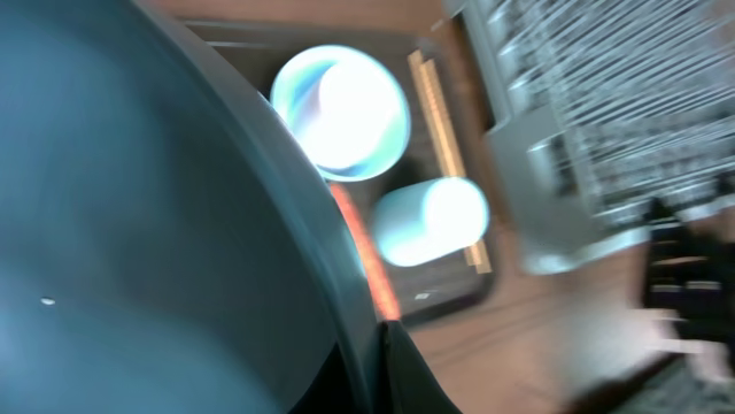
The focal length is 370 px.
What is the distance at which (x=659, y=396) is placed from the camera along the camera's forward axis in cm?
44.6

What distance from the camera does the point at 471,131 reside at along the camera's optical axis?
1.412 feet

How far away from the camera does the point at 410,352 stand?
0.073m

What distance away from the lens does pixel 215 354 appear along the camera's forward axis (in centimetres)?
12.6

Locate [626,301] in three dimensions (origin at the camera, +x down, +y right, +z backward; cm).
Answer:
(12.2, 33.3, -48.0)

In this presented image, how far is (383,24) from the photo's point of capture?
1.353 ft

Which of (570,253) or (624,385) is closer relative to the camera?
(570,253)

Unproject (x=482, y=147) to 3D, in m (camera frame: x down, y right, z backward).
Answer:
(-0.070, 0.130, -0.432)

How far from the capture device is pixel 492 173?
42.9cm

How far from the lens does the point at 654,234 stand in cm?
26.2

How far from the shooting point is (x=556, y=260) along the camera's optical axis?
405mm

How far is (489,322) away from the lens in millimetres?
388

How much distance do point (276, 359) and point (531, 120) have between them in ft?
1.166

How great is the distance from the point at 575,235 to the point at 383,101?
23.7cm

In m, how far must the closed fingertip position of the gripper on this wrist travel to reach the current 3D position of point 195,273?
0.063

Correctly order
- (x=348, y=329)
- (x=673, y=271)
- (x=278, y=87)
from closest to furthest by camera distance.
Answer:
(x=348, y=329) < (x=673, y=271) < (x=278, y=87)

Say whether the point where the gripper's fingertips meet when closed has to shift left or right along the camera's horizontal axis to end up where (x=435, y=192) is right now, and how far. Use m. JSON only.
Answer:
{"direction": "right", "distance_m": 0.051}

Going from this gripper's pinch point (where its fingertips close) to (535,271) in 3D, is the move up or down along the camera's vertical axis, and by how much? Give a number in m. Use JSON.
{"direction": "down", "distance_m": 0.040}

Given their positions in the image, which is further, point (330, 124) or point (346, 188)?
point (346, 188)

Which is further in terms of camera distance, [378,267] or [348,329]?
[378,267]

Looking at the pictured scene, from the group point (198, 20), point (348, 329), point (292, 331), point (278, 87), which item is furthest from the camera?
point (198, 20)

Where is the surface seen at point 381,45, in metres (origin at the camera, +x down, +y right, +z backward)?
(-0.175, 0.012, -0.401)

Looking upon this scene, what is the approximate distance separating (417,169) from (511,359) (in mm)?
222

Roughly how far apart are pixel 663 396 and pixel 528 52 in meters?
0.439

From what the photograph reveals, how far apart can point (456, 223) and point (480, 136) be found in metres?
0.183

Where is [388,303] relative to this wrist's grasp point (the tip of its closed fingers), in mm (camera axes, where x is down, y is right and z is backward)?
(50, 17, -234)

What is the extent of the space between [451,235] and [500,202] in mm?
161
